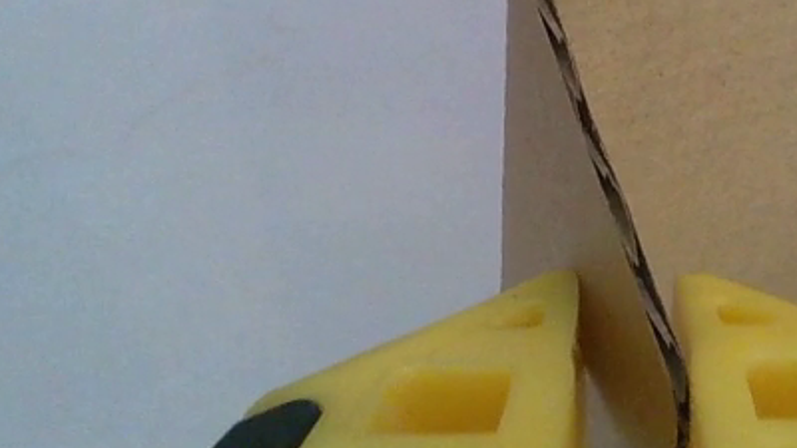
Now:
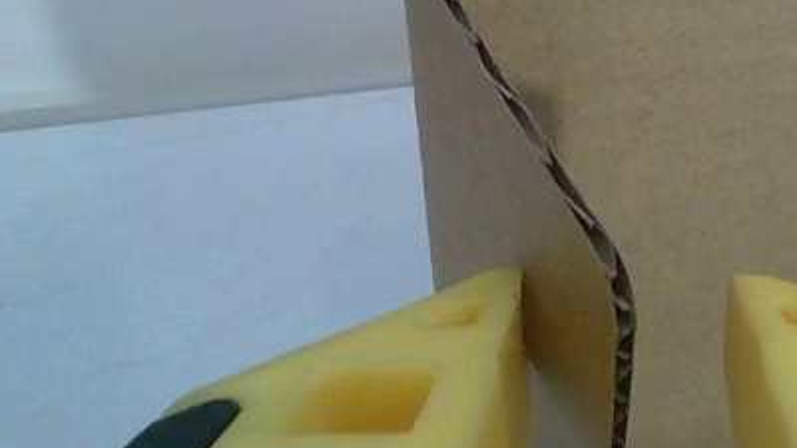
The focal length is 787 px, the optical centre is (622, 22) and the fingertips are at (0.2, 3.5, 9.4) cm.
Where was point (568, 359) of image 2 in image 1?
[620, 362]
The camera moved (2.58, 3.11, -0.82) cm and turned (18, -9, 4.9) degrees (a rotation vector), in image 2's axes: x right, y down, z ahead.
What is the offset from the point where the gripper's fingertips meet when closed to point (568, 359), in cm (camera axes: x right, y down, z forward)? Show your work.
Match in image 1: (620, 362)
Lens distortion: small
With the camera's turn undone = (620, 362) rotated by (-18, 9, -4.9) degrees = (808, 718)
Disparity in y = 718 - 359 = 359 px
Pixels from centre = 718 - 22 = 696 px
Depth = (focal length × move down - pixels from centre × move ahead) / disparity = (787 × 3.11 - 696 × (-0.82)) / 359 = (2447.57 - (-570.72)) / 359 = 3018.29 / 359 = 8.4 cm
Right of the camera = (x - centre x) × depth / focal length = (568 - 622) × 8.4 / 787 = -0.6 cm
Down from the camera = (y - centre y) × depth / focal length = (359 - 22) × 8.4 / 787 = 3.6 cm
From the fingertips = (right, down, depth) - fingertips = (-0.6, 3.6, 8.4) - (0.2, 3.5, 9.4) = (-0.8, 0.1, -1.0) cm
Between the fingers? yes
